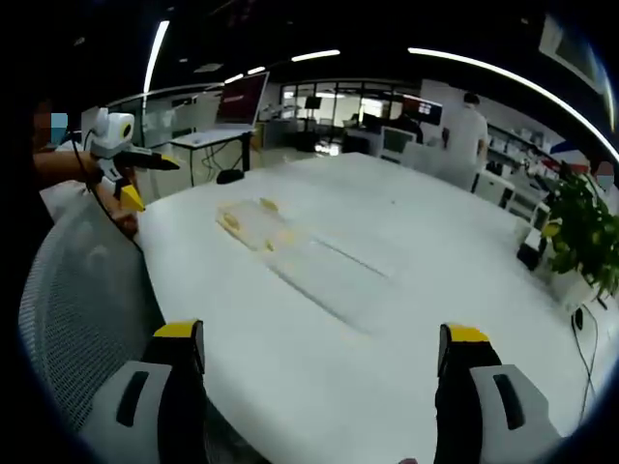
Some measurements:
| the point at (410, 236) camera range | 41.2 centimetres |
| the point at (390, 369) depth value | 17.8 centimetres |
| the point at (412, 378) distance from lens | 16.6 centimetres |
| the point at (412, 378) / the point at (291, 362) distance | 13.5 centimetres |
